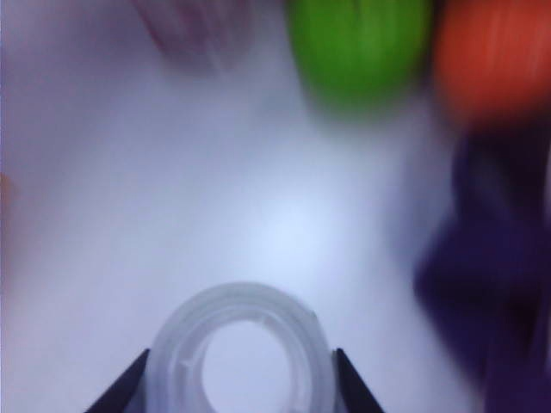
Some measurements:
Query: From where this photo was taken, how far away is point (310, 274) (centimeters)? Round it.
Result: 24 centimeters
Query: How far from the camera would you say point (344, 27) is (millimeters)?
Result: 209 millimeters
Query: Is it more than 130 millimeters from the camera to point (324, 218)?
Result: yes
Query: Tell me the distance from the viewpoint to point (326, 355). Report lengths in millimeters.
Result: 224 millimeters
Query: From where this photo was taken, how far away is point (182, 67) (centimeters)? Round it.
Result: 30 centimeters
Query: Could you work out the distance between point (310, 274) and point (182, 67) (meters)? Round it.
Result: 0.18 meters
